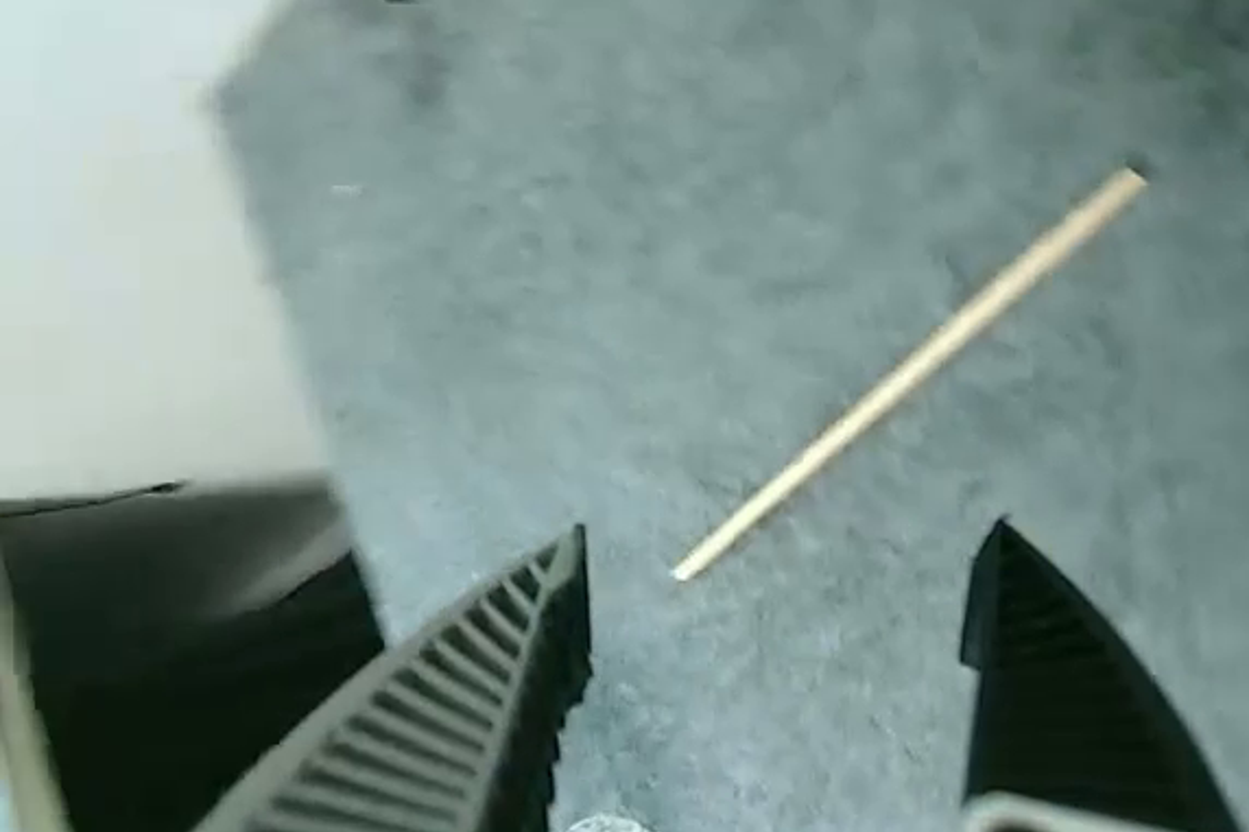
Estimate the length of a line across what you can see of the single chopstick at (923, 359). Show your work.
Physical size ≈ 21.8 cm
Endpoints: (673, 574), (1140, 173)
Apparent size = √((1140 - 673)² + (574 - 173)²) = 616 px
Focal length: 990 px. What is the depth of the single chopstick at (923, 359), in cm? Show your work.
Depth = focal length × physical size / apparent size = 990 × 21.8 / 616 = 35.0 cm
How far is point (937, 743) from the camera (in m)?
0.335
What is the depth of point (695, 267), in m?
0.376
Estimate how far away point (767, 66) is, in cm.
35.0
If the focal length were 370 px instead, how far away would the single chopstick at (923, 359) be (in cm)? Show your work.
Depth = focal length × physical size / apparent size = 370 × 21.8 / 616 = 13.1 cm
